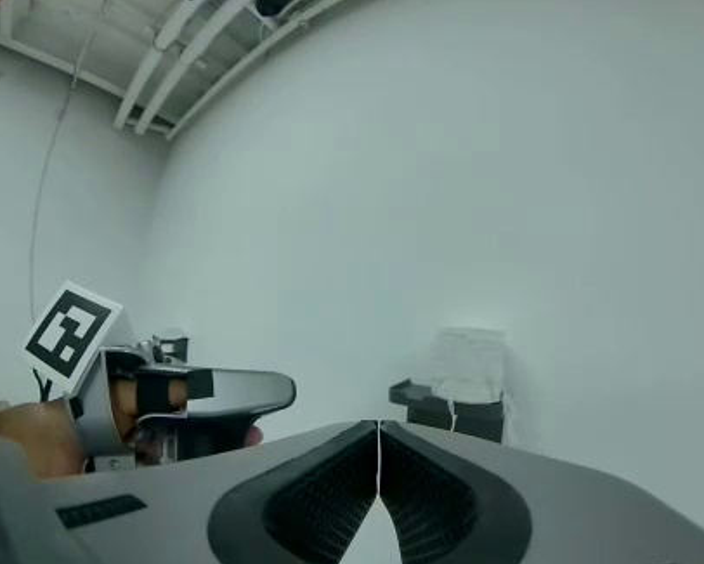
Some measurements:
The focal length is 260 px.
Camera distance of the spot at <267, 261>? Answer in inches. 28.6 inches.
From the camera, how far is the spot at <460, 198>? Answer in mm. 430 millimeters.
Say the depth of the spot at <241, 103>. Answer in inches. 45.1 inches.
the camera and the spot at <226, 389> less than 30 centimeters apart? Yes.
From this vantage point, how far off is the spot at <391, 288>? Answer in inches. 19.0 inches.
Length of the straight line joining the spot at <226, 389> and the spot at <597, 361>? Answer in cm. 44.5 centimeters.
